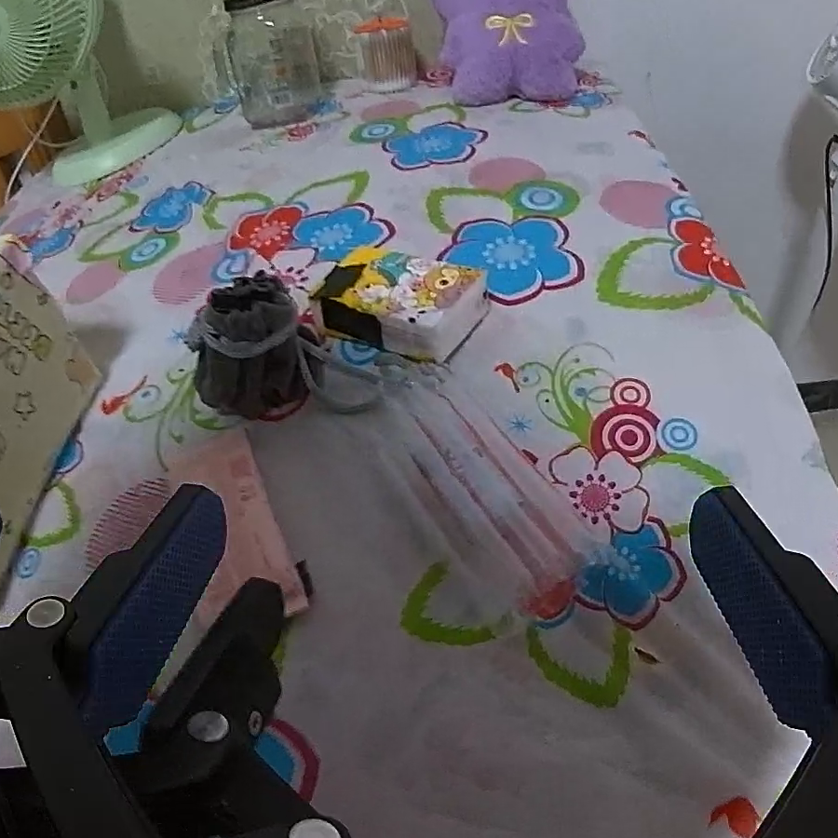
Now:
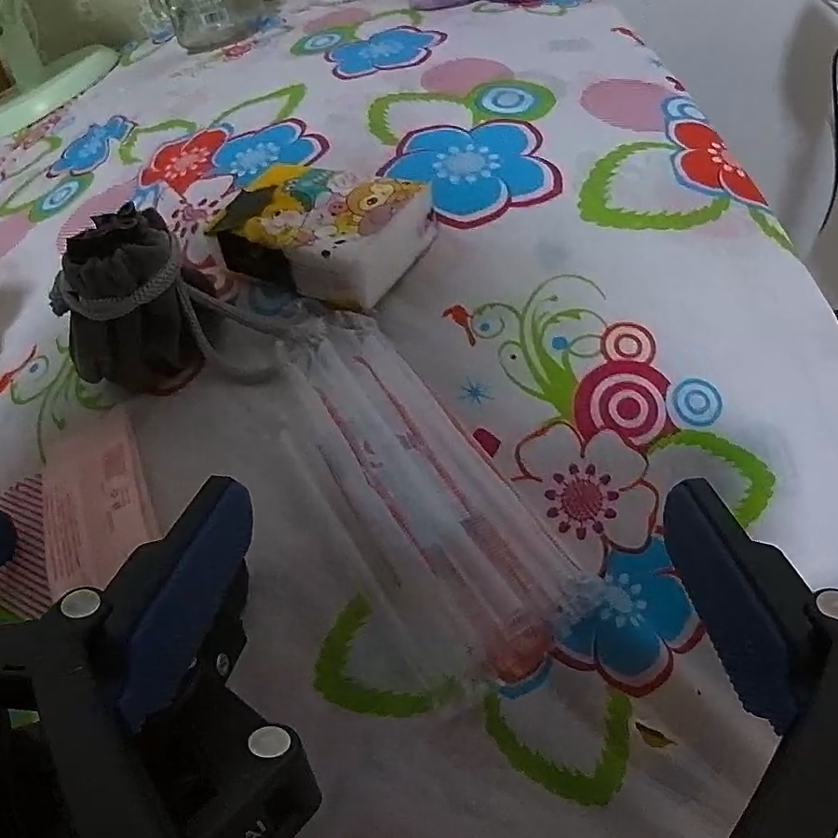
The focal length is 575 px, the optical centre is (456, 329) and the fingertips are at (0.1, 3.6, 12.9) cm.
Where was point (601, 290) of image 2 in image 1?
[612, 355]
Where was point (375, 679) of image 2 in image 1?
[449, 618]
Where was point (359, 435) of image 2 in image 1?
[444, 447]
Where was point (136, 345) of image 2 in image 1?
[257, 380]
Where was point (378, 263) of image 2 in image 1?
[450, 330]
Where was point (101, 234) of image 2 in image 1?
[241, 292]
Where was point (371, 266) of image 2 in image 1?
[445, 332]
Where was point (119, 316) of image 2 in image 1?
[251, 356]
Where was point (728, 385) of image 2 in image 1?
[703, 422]
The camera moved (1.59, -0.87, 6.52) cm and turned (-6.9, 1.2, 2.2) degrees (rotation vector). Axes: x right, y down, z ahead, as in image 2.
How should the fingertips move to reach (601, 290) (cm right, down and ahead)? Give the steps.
Same point in image 1: (612, 355)
Lens distortion: small
Without the rotation = (612, 355) rotated by (6.9, -1.2, -2.2) degrees = (599, 280)
Shift in y = 280 - 290 = -10 px
Pixels from centre = 280 - 329 = -49 px
Depth = (focal length * move down - pixels from centre * move ahead) / shift = (575 * (-0.87) - (-49) * 6.52) / (-10) = (-500.25 - (-319.48)) / (-10) = -180.77 / (-10) = 18.1 cm
Right of the camera = (x - centre x) * depth / focal length = (601 - 456) * 18.1 / 575 = 4.6 cm
Down from the camera = (y - centre y) * depth / focal length = (290 - 329) * 18.1 / 575 = -1.2 cm
Offset = (right, down, depth) - fingertips = (4.6, -1.2, 18.1) - (0.1, 3.6, 12.9) = (4.5, -4.8, 5.2) cm
Would closing now pinch that exact spot? no
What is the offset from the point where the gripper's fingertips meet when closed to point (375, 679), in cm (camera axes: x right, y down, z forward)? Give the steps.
Same point in image 1: (449, 618)
Lens distortion: too large to triangulate
Depth ≈ 11.4 cm
Right of the camera ≈ -1.9 cm
Down from the camera ≈ 8.1 cm
Offset = (right, down, depth) - fingertips = (-1.9, 8.1, 11.4) - (0.1, 3.6, 12.9) = (-2.0, 4.5, -1.5) cm
Would closing now pinch that exact spot? no
